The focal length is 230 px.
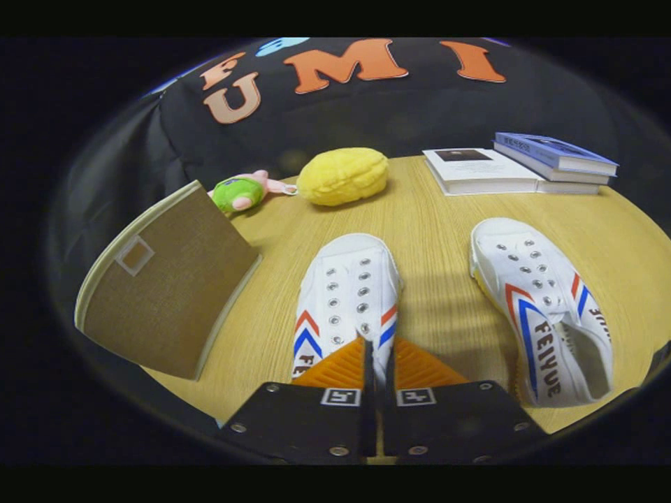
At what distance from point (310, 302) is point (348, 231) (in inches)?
6.79

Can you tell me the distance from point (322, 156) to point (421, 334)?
13.04 inches

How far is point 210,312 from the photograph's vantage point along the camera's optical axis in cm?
22.9

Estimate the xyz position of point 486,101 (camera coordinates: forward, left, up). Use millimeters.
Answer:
(446, -429, 561)

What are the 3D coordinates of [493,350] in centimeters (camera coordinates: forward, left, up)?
(12.3, -11.2, -8.4)

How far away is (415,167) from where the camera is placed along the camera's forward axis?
459 mm

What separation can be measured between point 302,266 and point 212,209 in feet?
0.464

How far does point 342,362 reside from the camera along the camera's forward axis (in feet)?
0.344

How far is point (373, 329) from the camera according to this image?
0.439 feet

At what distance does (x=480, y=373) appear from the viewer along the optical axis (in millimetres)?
113

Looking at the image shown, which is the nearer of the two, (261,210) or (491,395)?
(491,395)

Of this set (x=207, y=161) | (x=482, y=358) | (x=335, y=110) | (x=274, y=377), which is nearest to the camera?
(x=482, y=358)

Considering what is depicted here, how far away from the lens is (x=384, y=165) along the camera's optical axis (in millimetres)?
334

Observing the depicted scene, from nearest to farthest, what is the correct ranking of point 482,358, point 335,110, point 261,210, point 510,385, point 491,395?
1. point 491,395
2. point 510,385
3. point 482,358
4. point 261,210
5. point 335,110

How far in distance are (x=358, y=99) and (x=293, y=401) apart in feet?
2.650

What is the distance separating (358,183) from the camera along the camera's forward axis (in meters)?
0.327

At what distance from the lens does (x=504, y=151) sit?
1.196ft

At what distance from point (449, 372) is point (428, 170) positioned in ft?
1.479

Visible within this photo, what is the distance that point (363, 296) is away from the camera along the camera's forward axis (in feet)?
0.514

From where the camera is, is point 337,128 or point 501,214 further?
point 337,128

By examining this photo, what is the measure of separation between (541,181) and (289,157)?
2.637 feet

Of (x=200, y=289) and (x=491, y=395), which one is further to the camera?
(x=200, y=289)

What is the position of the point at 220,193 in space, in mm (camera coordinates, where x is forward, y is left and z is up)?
(480, 278, 155)
